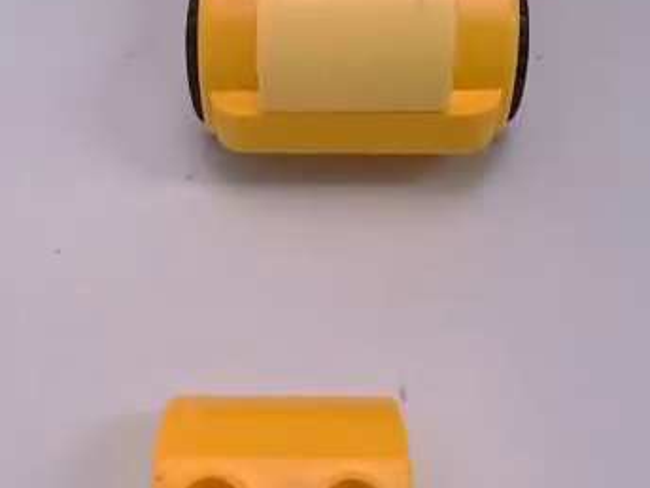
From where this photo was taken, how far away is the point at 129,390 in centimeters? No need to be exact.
12

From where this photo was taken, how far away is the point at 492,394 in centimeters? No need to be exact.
12

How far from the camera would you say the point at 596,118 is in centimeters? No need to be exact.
16

